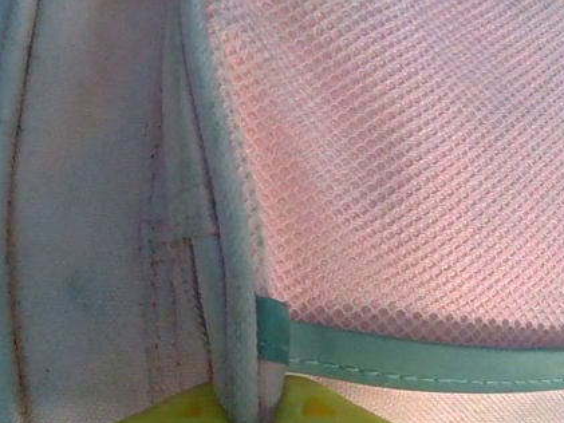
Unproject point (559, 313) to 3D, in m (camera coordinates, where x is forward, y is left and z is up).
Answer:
(0.120, -0.062, -0.023)

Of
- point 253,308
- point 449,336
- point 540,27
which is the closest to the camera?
point 253,308

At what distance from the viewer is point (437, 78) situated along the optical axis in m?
0.112

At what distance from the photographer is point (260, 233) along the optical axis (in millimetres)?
87

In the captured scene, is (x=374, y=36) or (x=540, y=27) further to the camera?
(x=540, y=27)

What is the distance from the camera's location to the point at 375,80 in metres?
0.105

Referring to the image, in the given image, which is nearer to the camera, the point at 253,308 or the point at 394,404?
the point at 253,308

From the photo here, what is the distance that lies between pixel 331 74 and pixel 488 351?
65 millimetres

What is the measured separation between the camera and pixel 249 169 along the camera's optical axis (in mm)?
88

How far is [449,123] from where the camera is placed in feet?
0.366

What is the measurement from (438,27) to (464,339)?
6.6cm

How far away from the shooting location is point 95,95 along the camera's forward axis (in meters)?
0.107

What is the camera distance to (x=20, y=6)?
3.93 inches

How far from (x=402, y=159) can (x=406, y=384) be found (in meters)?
0.044

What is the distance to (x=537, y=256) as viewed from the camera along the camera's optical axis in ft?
0.390

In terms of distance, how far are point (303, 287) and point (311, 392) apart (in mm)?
18

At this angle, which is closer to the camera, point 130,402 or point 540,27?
point 130,402

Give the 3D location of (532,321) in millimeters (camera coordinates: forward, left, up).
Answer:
(116, -54, -24)

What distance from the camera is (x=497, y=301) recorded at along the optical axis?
0.112 m

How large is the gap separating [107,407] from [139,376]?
0.010 metres

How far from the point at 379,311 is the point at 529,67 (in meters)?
0.072

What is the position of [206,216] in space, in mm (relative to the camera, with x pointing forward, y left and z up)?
(86, 12, -1)

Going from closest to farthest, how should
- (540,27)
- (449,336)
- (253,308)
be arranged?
(253,308), (449,336), (540,27)
